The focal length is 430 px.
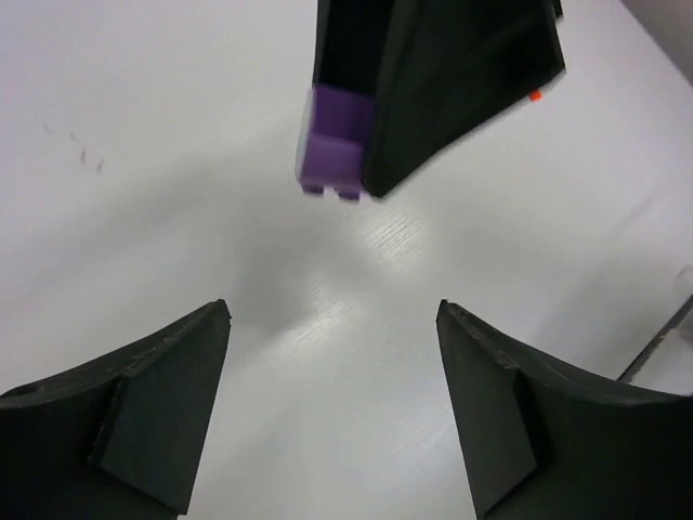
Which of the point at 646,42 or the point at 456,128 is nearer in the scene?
the point at 456,128

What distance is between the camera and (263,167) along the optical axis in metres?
0.417

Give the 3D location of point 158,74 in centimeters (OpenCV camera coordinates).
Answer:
(-19.0, -18.5, 41.7)

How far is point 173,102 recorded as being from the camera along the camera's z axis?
16.26 inches

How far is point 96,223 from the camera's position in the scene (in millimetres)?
365

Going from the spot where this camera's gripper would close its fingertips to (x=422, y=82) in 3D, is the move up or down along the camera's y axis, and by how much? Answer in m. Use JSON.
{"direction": "up", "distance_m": 0.080}

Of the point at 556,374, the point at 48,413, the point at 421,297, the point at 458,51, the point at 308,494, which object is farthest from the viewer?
the point at 421,297

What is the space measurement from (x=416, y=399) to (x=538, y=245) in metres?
0.223

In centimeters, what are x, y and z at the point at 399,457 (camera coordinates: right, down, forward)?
(4.3, 17.4, 37.4)

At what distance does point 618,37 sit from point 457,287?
482mm

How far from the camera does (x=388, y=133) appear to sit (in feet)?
0.491

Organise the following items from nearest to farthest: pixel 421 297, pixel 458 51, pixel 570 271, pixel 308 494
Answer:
pixel 458 51 → pixel 308 494 → pixel 421 297 → pixel 570 271

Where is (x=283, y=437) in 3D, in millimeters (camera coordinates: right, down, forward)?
(-57, 148, 355)

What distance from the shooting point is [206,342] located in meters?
0.128

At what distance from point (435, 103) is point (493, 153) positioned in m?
0.373

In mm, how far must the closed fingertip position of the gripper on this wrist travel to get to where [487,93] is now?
98

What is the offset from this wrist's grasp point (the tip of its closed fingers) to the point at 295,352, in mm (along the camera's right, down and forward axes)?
(-43, 63, 227)

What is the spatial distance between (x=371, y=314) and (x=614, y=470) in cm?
34.8

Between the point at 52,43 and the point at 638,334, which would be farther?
the point at 638,334

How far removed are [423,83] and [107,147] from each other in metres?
0.347

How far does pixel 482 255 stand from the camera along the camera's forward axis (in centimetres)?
45.1

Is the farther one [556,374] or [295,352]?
[295,352]

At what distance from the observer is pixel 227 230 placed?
392 mm

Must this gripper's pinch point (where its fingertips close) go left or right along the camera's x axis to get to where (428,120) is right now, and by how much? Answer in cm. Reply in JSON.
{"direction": "right", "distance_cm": 3.5}

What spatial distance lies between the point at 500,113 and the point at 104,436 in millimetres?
152

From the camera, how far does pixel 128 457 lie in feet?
0.275

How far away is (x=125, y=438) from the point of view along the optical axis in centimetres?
8.3
